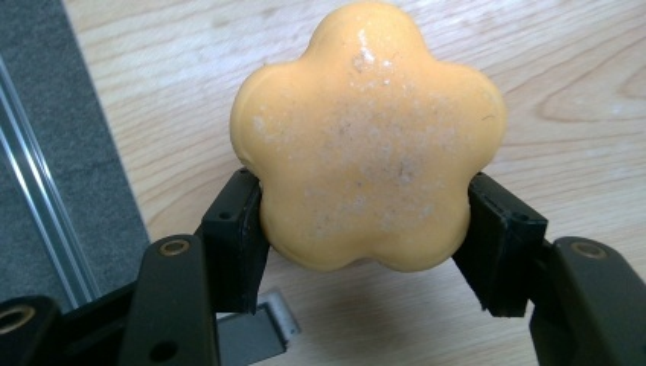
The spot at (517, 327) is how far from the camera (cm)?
12.3 cm.
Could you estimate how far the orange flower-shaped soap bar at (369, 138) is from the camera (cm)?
7.2 cm.
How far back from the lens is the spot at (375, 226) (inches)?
3.0 in.
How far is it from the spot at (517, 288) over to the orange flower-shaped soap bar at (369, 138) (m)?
0.049 m.
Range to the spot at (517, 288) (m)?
0.076 m.
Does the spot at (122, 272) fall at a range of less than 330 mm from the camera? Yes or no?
No.
